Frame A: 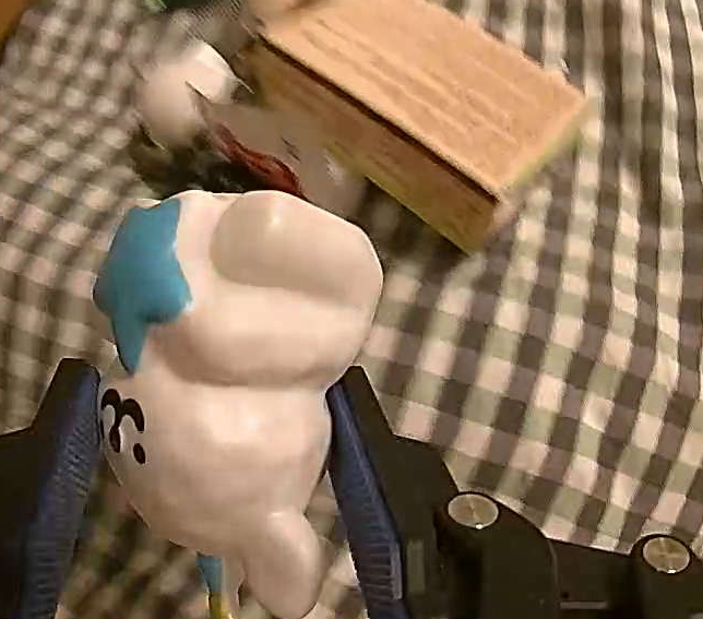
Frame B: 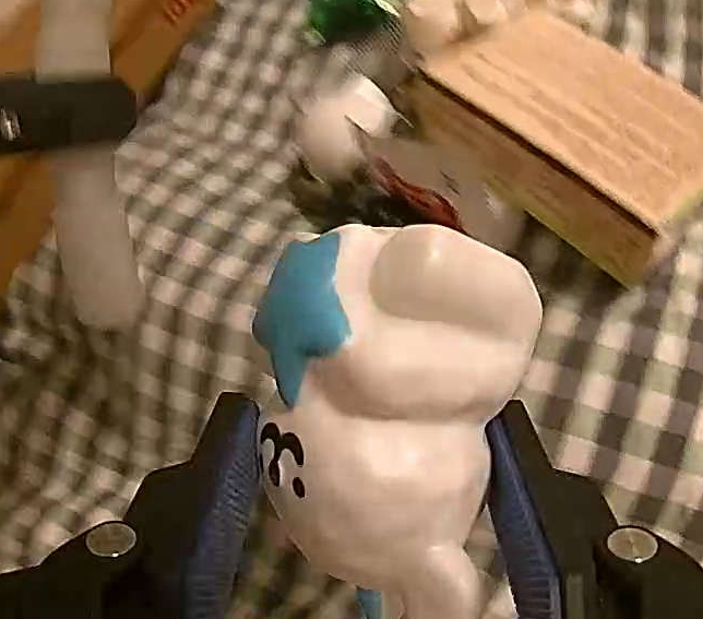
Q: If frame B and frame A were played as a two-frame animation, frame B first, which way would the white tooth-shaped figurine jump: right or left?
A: Left
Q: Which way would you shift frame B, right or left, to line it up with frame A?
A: Left
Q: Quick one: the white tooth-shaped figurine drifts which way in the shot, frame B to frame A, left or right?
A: Left
